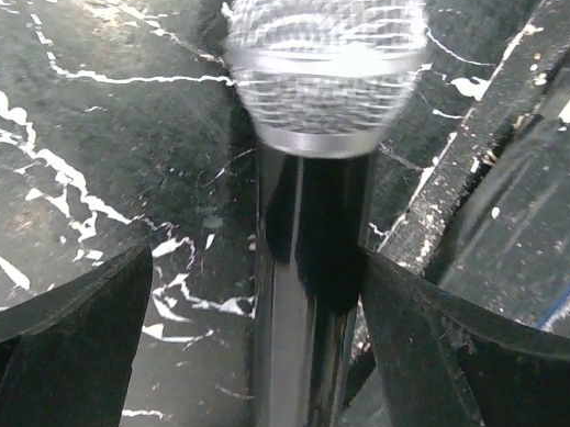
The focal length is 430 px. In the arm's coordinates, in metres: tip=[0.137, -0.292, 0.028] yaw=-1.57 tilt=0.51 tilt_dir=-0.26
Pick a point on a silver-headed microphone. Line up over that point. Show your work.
Silver-headed microphone: pixel (327, 38)
Going straight down, the gripper lands at: (254, 259)
Error right in the image ≈ 0.014 m
Error up in the image ≈ 0.071 m
Image right, in the arm's axes = (cos(yaw), sin(yaw)) = (cos(-1.57), sin(-1.57)) = (0.001, -1.000)
Image up, in the arm's axes = (-sin(yaw), cos(yaw)) = (1.000, 0.001)
Move = error right × image right + error up × image up = 0.014 × (0.001, -1.000) + 0.071 × (1.000, 0.001) = (0.071, -0.014) m
Goal = tip + move = (0.137, -0.292) + (0.071, -0.014) = (0.208, -0.306) m
Length of the move = √(0.071² + (-0.014)²) = 0.072 m
Already lined up (within 0.02 m)? 0.072 ≥ 0.02, so no
